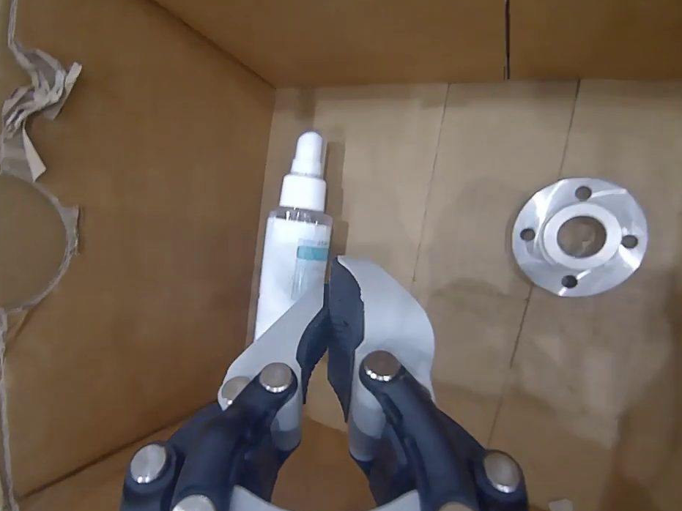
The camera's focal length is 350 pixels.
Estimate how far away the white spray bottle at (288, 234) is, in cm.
19.3
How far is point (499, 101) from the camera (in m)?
0.174
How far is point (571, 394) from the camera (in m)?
0.170
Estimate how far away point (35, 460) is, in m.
0.143
